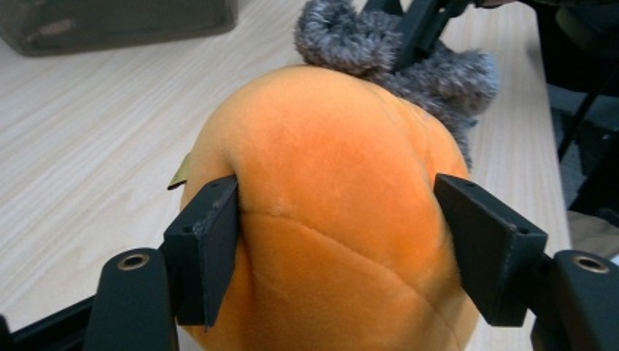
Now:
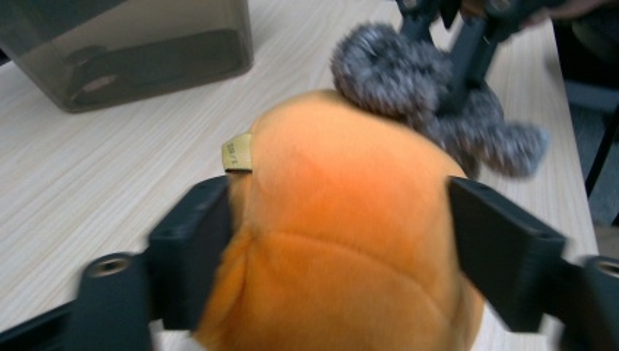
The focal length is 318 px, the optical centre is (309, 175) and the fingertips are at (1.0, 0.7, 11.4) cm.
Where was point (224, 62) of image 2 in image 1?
[205, 16]
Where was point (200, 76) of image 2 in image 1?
[179, 30]
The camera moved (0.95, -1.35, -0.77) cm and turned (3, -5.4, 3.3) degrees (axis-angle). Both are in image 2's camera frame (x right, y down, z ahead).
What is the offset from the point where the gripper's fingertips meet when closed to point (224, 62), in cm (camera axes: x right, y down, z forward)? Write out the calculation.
Same point in image 1: (205, 16)
Lens distortion: small
Without the rotation = (205, 16) rotated by (-3, 5.4, -3.3) degrees = (231, 45)
Shift in y = 45 - 62 = -17 px
Pixels from centre = 45 - 175 = -130 px
Depth = (focal length * move down - pixels from centre * move ahead) / shift = (318 * (-1.35) - (-130) * (-0.77)) / (-17) = (-429.3 - 100.1) / (-17) = -529.4 / (-17) = 31.1 cm
Right of the camera ≈ -8.4 cm
Down from the camera ≈ -11.2 cm
Offset = (right, down, depth) - fingertips = (-8.4, -11.2, 31.1) - (1.0, 0.7, 11.4) = (-9.4, -11.9, 19.7) cm
Would closing now pinch that exact spot? no
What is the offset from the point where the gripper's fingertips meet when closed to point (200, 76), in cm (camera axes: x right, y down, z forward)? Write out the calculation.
Same point in image 1: (179, 30)
Lens distortion: small, but the parallax is too slight for a reliable depth
Depth by eye ≈ 31.6 cm
Right of the camera = (x - centre x) * depth / focal length = (200 - 309) * 31.6 / 318 = -10.8 cm
Down from the camera = (y - centre y) * depth / focal length = (76 - 175) * 31.6 / 318 = -9.8 cm
Offset = (right, down, depth) - fingertips = (-10.8, -9.8, 31.6) - (1.0, 0.7, 11.4) = (-11.8, -10.5, 20.2) cm
Would closing now pinch that exact spot? no
